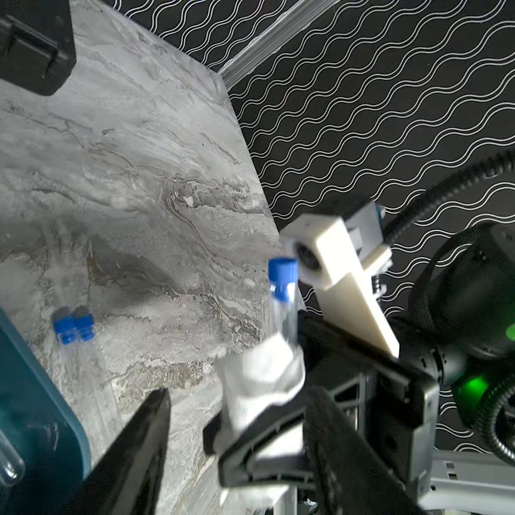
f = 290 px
### Toward the crumpled white tissue at x=259, y=383 in the image: is the held tube at x=283, y=298 moved up or down?
Down.

### which way should the gripper go, right or left, to line up with the held tube at x=283, y=298?
Right.

